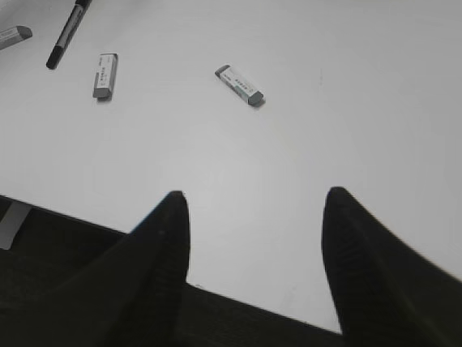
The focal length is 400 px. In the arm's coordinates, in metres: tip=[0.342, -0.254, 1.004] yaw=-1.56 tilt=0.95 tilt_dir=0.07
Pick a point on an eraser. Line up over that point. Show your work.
Eraser: pixel (107, 67)
Going straight down, the gripper lands at: (276, 310)
Error right in the image ≈ -0.171 m
Error up in the image ≈ 0.240 m
Image right, in the arm's axes = (cos(yaw), sin(yaw)) = (cos(-1.56), sin(-1.56)) = (0.011, -1.000)
Image up, in the arm's axes = (-sin(yaw), cos(yaw)) = (1.000, 0.011)
Move = error right × image right + error up × image up = -0.171 × (0.011, -1.000) + 0.240 × (1.000, 0.011) = (0.238, 0.174) m
Goal = tip + move = (0.342, -0.254) + (0.238, 0.174) = (0.580, -0.080) m
Length of the move = √(0.238² + 0.174²) = 0.295 m
Lined up before moving (within 0.02 m)? 0.295 ≥ 0.02, so no
